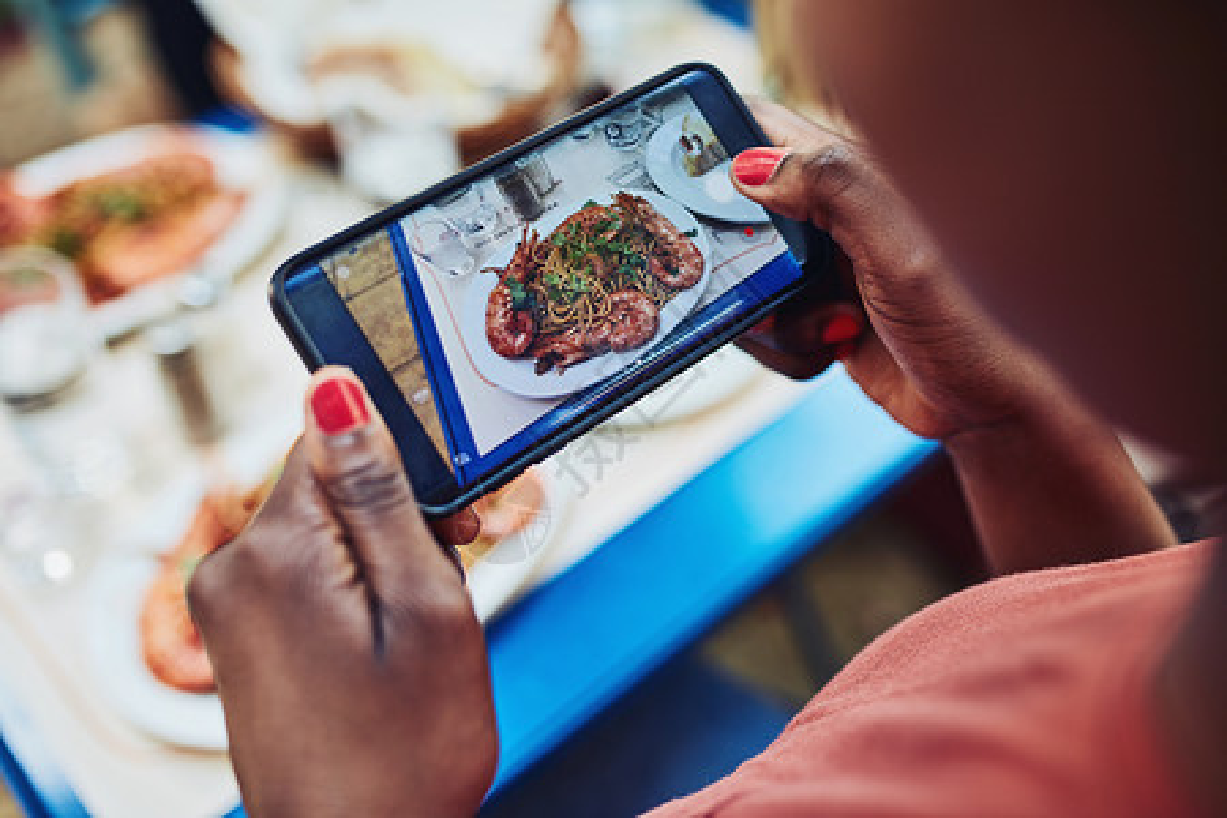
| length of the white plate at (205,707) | 27.0 cm. |
